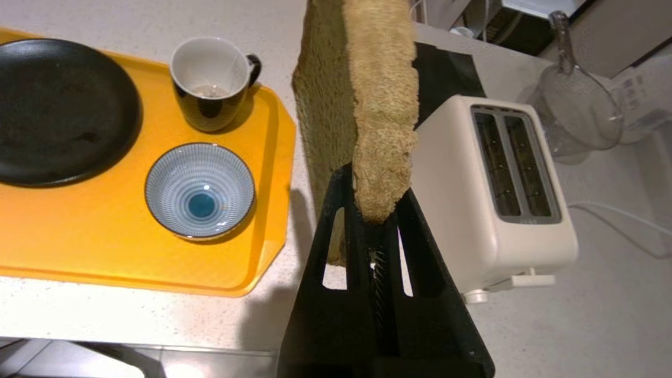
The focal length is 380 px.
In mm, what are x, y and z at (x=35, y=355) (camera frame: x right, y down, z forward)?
(-292, 161, 353)

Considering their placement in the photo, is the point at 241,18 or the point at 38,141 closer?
the point at 38,141

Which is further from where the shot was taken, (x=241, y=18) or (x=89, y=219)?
(x=241, y=18)

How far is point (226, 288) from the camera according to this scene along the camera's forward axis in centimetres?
42.1

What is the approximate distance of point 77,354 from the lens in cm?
36.0

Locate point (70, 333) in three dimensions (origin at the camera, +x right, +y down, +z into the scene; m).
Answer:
(-0.262, 0.143, 0.360)

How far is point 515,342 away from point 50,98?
669 millimetres

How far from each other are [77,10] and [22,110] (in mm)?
174

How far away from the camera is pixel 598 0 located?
4.064 ft

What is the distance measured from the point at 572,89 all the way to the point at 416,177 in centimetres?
38.6

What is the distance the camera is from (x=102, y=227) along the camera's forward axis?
40.9 cm

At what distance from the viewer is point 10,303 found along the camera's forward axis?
1.168ft

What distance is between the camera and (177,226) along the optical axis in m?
0.407

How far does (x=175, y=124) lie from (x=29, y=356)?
29.2 cm

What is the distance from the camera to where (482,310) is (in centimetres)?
51.8

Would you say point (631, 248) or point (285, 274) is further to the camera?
point (631, 248)

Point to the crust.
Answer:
(363,101)

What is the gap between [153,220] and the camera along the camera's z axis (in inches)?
16.88
